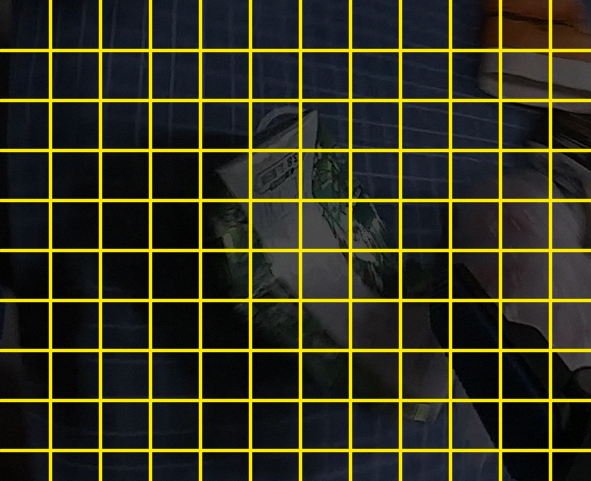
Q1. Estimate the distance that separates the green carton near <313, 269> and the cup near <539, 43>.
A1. approximately 8.2 inches

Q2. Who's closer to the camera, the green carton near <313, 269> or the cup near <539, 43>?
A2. the green carton

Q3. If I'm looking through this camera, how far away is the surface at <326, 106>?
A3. approximately 9.1 inches

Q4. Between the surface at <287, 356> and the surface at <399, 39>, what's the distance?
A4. approximately 7.0 inches

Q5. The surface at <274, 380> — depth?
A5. approximately 7.7 inches

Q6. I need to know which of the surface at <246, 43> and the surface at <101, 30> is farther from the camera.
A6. the surface at <246, 43>

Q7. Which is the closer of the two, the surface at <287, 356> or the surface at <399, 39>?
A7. the surface at <287, 356>

